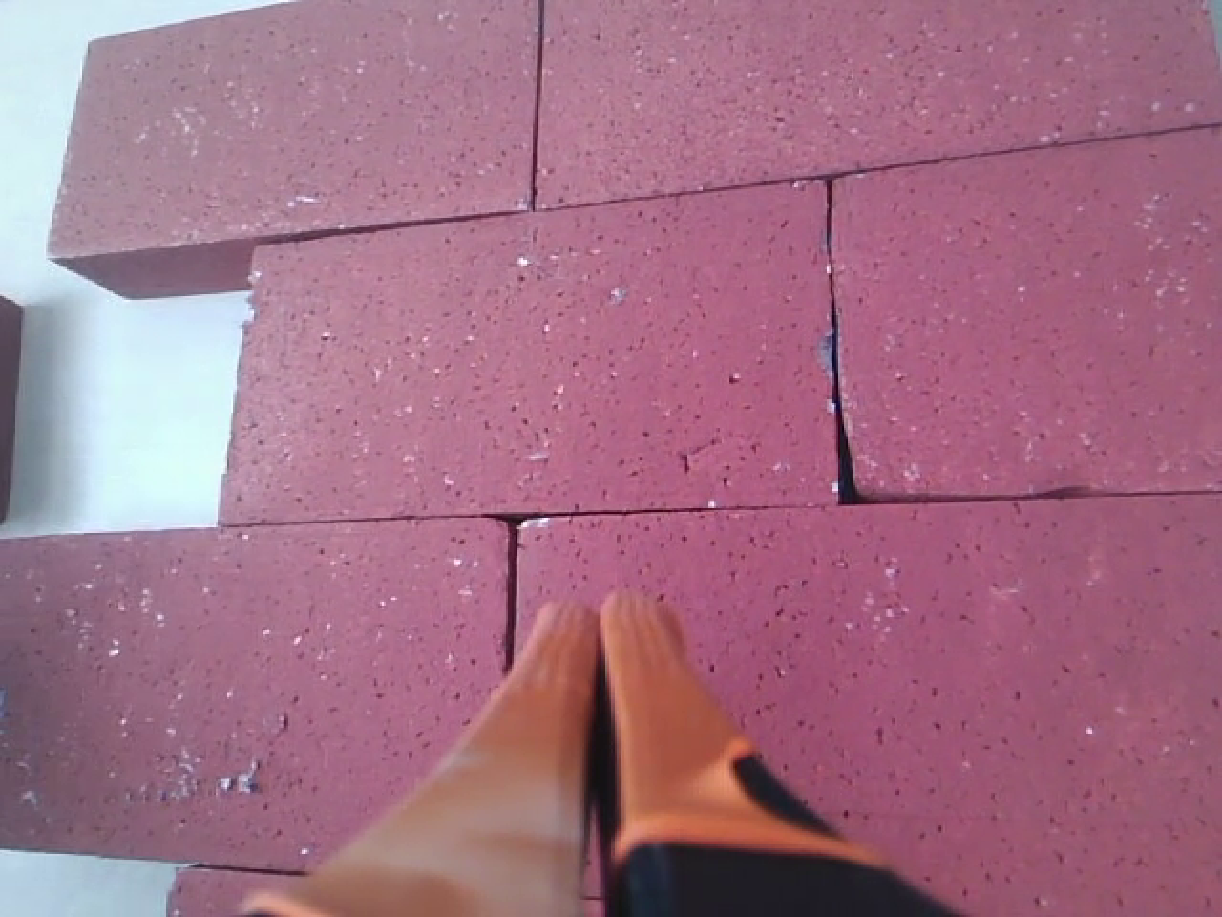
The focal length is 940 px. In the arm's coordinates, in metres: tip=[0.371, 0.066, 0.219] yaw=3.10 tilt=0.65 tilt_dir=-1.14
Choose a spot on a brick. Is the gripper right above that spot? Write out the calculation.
Brick: pixel (1028, 297)
Going straight down, the gripper lands at: (791, 643)
Offset right in the picture ≈ 0.077 m
Offset up in the picture ≈ 0.111 m
Picture right, in the arm's axes = (cos(yaw), sin(yaw)) = (cos(3.10), sin(3.10)) = (-0.999, 0.042)
Picture up, in the arm's axes = (-sin(yaw), cos(yaw)) = (-0.042, -0.999)
Move = offset right × picture right + offset up × picture up = 0.077 × (-0.999, 0.042) + 0.111 × (-0.042, -0.999) = (-0.082, -0.108) m
New position = tip + move = (0.371, 0.066) + (-0.082, -0.108) = (0.289, -0.042) m
Length of the move = √((-0.082)² + (-0.108)²) = 0.136 m
Lined up (within 0.02 m)? 0.136 ≥ 0.02, so no
